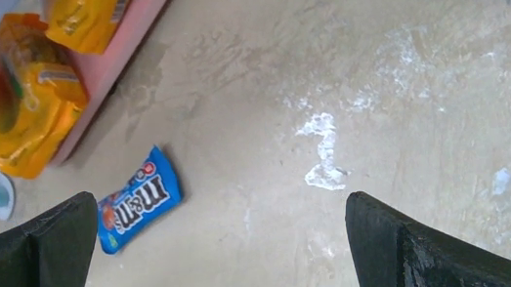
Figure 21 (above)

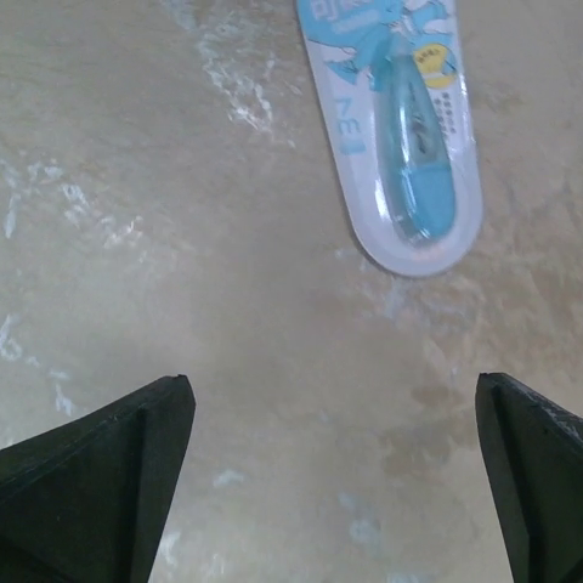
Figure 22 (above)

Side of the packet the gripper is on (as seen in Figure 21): right
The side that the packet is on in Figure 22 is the right.
